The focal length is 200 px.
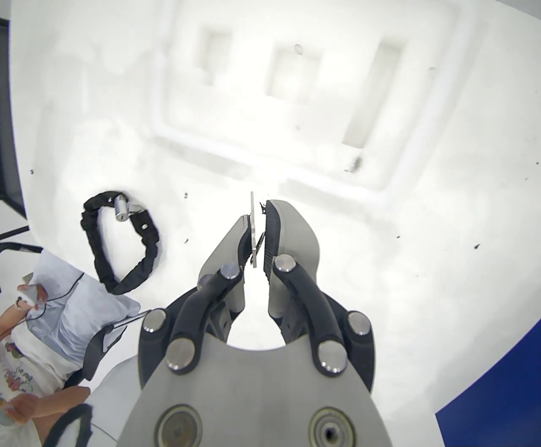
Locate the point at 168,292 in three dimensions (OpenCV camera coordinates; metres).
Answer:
(-0.200, 0.154, 0.406)

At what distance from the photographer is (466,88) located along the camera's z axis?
0.602ft

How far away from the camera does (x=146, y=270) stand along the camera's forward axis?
0.371 meters

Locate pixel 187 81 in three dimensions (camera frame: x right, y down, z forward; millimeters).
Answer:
(-93, -159, 229)

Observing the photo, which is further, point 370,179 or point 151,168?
point 151,168

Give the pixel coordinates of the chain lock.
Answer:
[151, 247]

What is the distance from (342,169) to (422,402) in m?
0.435

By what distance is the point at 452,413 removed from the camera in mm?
330

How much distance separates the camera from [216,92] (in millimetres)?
226

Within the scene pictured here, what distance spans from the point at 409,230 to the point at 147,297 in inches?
19.66

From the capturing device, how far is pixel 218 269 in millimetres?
89

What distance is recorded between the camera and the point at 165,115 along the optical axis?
0.244m

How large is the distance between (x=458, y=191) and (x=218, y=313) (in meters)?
0.284

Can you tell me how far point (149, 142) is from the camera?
307mm

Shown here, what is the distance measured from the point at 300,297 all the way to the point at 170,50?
293 mm

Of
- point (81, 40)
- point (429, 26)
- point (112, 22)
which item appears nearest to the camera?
point (429, 26)

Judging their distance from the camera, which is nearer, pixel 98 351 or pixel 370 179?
pixel 370 179

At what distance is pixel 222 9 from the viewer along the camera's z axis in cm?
19.6
